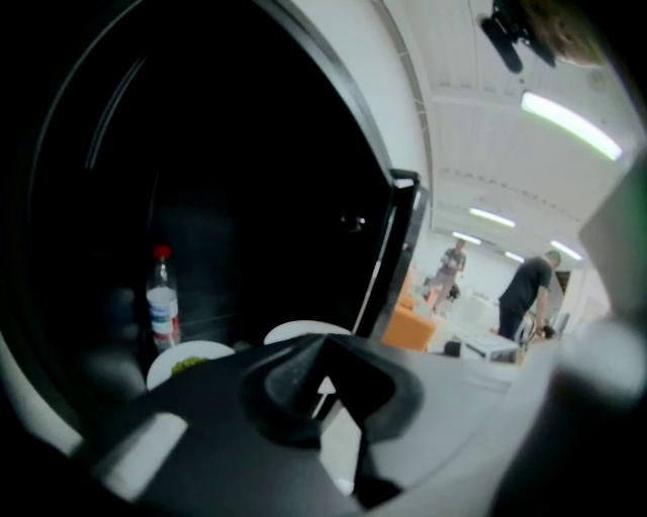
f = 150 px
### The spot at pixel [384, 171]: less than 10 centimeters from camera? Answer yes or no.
no

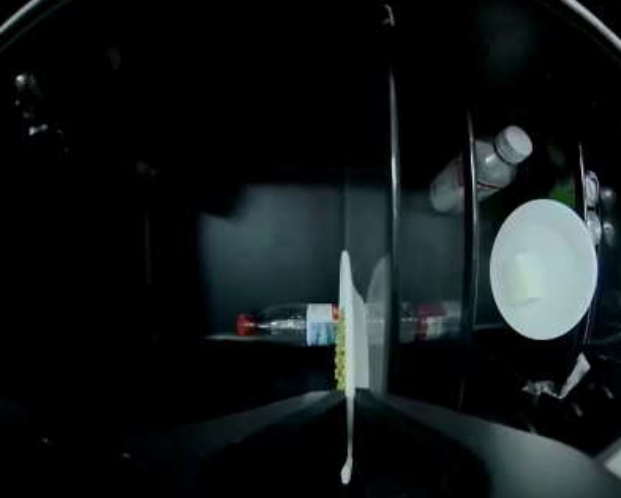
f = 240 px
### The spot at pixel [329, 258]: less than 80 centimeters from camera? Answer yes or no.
yes

